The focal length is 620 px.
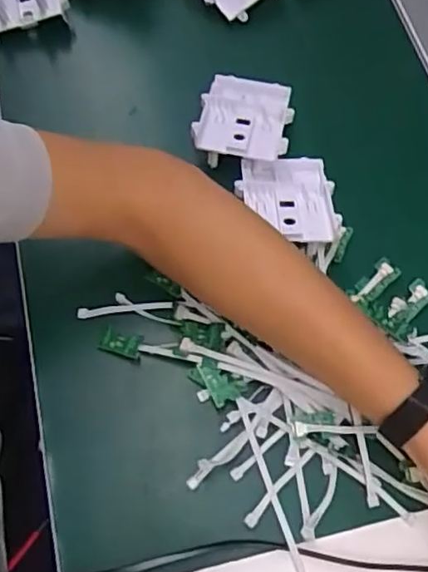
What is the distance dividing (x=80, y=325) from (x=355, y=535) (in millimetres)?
217

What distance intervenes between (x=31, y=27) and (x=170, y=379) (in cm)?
31.1

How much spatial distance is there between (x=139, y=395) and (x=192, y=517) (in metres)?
0.083

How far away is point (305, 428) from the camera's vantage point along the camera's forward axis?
0.385m

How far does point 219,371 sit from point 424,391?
0.440 ft

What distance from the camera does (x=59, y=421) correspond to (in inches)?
15.66

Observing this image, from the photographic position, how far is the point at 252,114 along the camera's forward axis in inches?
18.39

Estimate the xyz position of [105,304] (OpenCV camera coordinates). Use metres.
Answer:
(-0.073, 0.013, 0.422)

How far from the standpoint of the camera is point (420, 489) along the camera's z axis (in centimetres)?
38.0

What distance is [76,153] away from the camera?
34.8 centimetres

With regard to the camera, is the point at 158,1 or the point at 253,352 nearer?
the point at 253,352

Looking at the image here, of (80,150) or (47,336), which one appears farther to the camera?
(47,336)

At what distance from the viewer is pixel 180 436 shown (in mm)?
396

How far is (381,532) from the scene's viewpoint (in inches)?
14.69

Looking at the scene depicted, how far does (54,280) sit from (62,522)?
0.504 feet

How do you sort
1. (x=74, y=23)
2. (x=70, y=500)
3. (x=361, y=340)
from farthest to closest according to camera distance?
(x=74, y=23), (x=70, y=500), (x=361, y=340)

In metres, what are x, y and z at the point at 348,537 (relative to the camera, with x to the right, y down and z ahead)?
(0.080, 0.149, 0.371)

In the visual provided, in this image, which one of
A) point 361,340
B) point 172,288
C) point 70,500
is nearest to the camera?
point 361,340

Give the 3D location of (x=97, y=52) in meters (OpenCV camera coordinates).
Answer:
(-0.099, -0.199, 0.528)

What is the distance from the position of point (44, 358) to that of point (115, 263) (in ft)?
0.260

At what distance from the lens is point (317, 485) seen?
15.04 inches

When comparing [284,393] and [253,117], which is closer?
[284,393]

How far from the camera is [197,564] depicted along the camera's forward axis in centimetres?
36.4
